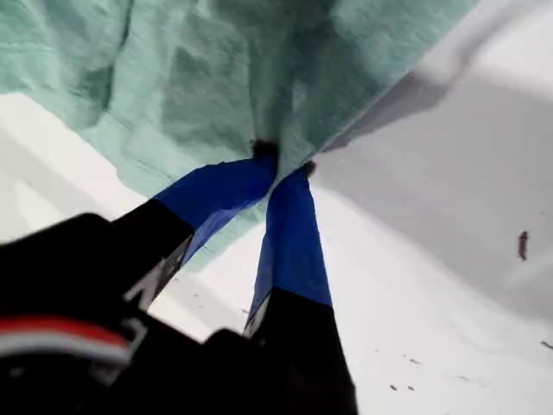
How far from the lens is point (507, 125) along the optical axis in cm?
15.0

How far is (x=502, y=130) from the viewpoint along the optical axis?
151mm

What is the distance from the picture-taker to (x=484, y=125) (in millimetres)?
152

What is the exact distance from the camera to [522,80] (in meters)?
0.14

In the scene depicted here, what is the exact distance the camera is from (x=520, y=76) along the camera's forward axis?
0.460 feet

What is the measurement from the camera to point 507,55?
0.453 ft

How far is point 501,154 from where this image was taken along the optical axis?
156 mm

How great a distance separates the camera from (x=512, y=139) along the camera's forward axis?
151 millimetres

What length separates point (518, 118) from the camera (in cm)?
14.7
